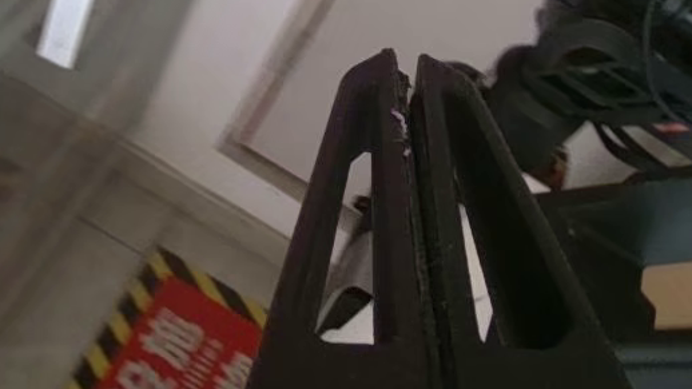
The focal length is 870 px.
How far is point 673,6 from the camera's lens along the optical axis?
1.765 ft

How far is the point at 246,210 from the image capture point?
5.531ft

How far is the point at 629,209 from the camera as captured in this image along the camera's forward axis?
0.331m

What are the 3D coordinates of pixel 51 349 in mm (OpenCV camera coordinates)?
(-502, 261, 1484)

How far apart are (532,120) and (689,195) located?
32.4 centimetres

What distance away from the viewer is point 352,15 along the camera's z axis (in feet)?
4.040

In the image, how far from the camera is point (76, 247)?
1.600 m

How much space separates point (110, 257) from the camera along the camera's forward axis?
5.331 ft

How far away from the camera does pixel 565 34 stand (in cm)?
57.2

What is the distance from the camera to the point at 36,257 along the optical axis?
51.42 inches

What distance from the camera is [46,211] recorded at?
3.839 ft

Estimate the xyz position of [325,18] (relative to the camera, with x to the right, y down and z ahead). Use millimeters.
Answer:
(-31, -258, 1250)

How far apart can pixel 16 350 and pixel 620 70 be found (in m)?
1.192

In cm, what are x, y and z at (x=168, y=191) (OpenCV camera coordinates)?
(-35.0, -0.7, 170.7)
